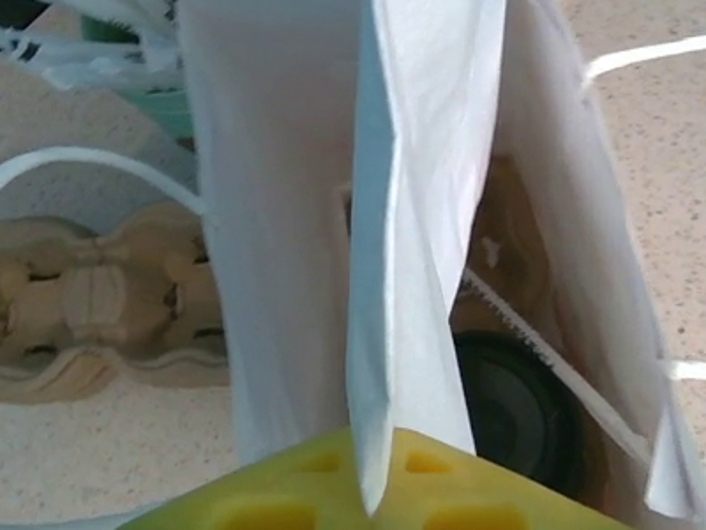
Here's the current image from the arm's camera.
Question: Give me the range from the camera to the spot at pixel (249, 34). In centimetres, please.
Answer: around 23.1 cm

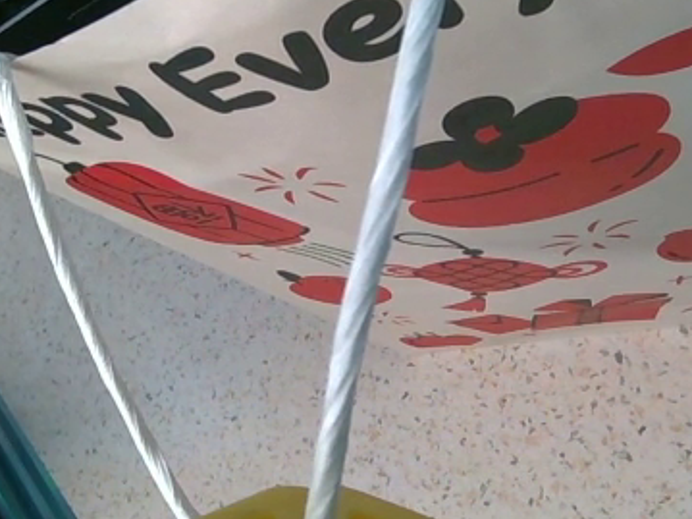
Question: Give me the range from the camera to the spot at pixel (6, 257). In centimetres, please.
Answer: around 56.6 cm

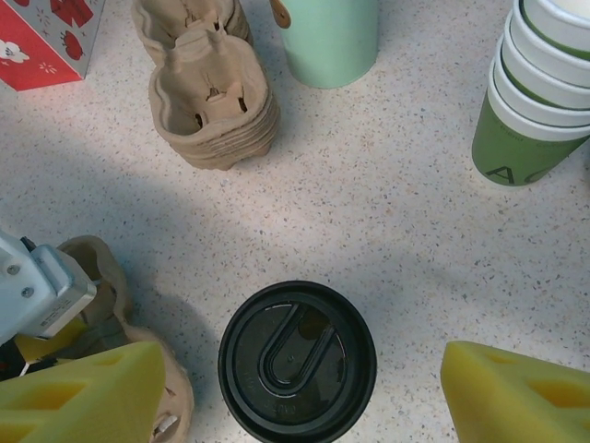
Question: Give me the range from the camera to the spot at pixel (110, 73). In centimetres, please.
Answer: around 48.4 cm

